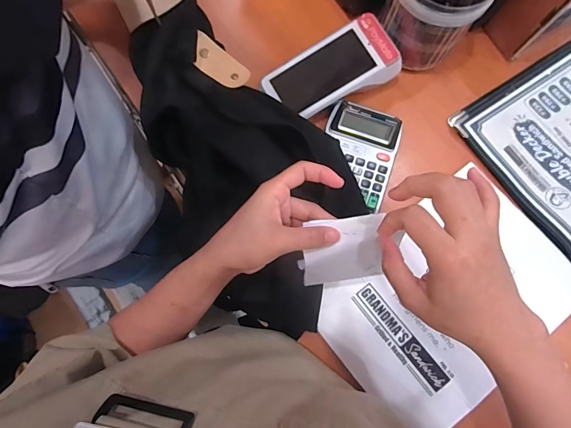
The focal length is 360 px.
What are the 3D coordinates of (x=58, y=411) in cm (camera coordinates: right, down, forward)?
(-13.9, 12.1, 20.9)

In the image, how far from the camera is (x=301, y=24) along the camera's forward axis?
536 mm

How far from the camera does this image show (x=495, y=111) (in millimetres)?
504

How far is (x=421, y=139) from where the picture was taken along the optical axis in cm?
49.5

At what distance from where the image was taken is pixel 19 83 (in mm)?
259

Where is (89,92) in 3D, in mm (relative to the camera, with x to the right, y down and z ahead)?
(-199, -122, 368)

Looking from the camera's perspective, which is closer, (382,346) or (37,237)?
(37,237)

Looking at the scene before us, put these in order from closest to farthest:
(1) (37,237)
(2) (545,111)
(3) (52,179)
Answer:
(3) (52,179), (1) (37,237), (2) (545,111)

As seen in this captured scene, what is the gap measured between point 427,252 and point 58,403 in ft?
0.83

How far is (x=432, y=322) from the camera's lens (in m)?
0.25

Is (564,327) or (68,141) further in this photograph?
(564,327)

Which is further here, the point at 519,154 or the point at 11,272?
the point at 519,154

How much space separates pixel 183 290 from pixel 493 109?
0.46 metres

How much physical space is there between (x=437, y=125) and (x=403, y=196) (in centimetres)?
28.5

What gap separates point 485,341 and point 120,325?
0.30 meters

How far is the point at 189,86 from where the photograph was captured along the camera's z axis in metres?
0.43

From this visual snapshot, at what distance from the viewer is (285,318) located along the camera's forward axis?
0.40 meters

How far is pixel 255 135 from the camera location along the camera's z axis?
42.6 cm

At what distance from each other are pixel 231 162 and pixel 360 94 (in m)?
0.21

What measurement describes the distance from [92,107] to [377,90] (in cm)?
35.8

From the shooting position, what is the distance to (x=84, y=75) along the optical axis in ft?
1.18

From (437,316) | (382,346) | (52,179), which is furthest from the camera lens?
(382,346)

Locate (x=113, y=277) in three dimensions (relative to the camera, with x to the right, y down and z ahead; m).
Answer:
(-0.270, 0.101, 0.551)
